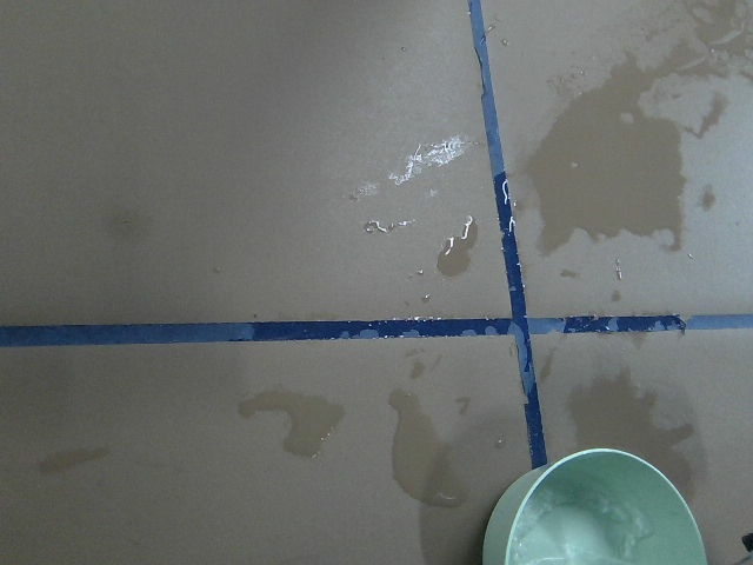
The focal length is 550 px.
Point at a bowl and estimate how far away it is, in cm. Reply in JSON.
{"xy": [602, 506], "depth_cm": 31.3}
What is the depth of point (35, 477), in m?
0.242
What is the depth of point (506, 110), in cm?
36.9
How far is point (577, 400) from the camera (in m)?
0.332
